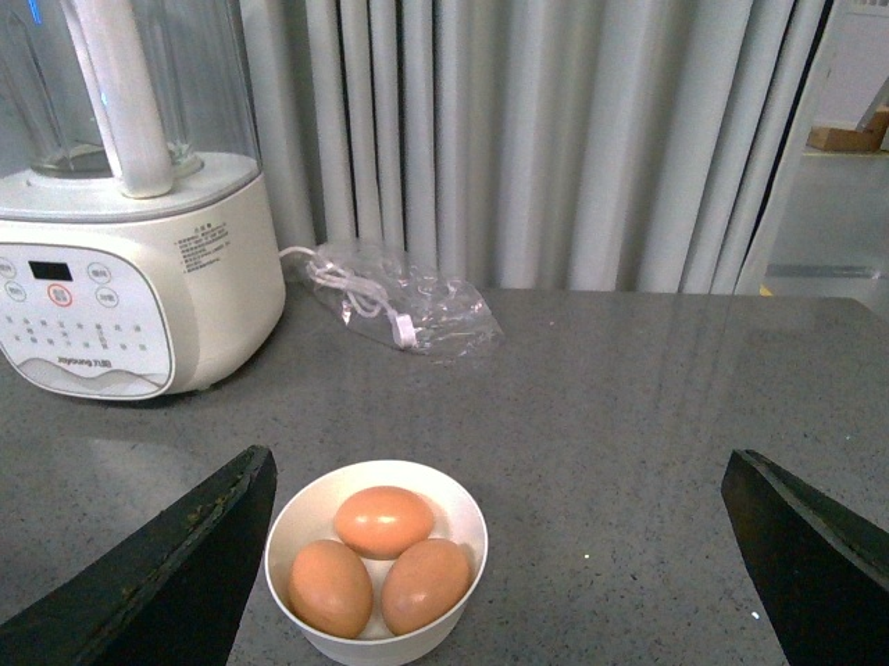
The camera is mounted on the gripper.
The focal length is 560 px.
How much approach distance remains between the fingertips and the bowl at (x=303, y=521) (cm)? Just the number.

14.8

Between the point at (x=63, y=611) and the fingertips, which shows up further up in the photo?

the fingertips

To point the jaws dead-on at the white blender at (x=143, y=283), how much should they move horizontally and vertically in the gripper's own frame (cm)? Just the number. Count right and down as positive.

(-22.4, +9.1)

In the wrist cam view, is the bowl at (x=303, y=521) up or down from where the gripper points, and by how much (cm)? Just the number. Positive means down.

+18.2

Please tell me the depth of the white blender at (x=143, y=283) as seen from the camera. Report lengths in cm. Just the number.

39.1

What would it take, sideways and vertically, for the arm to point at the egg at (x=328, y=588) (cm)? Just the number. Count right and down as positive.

(-6.7, +17.8)

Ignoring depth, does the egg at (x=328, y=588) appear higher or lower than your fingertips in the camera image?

lower

